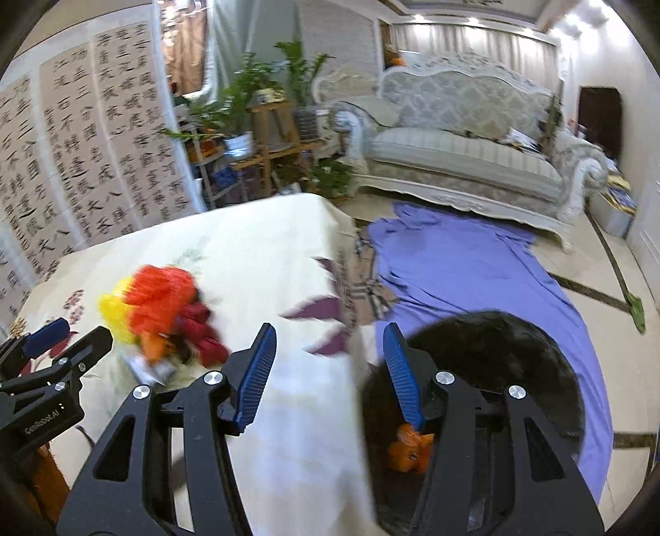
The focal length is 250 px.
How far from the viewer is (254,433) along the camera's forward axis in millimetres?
137

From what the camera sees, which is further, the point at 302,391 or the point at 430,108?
the point at 430,108

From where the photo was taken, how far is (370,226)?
1.448 m

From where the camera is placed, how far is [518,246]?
115.9 cm

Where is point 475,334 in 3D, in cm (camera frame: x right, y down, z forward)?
(17.8, 8.3, 26.8)

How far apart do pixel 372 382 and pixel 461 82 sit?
2.184 meters

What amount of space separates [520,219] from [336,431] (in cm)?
160.2

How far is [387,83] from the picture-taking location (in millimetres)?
1760

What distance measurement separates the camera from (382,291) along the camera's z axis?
1.054 meters

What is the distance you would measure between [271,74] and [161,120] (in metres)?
0.640

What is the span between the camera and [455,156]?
1226 mm

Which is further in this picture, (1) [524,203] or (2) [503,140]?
(2) [503,140]

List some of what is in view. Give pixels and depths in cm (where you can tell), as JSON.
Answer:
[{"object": "black-lined bin", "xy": [515, 342], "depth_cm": 23.9}, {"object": "purple cloth", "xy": [474, 268], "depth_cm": 109.3}, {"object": "calligraphy screen", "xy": [82, 144]}, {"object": "pale sofa", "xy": [466, 156], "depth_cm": 119.1}]

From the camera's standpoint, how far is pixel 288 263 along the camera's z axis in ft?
0.888

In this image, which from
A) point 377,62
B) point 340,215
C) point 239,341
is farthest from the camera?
point 377,62

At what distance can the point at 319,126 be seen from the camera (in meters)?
1.368

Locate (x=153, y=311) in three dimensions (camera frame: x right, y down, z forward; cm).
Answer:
(-14.0, 3.5, 16.4)

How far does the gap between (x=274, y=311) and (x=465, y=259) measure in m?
1.173
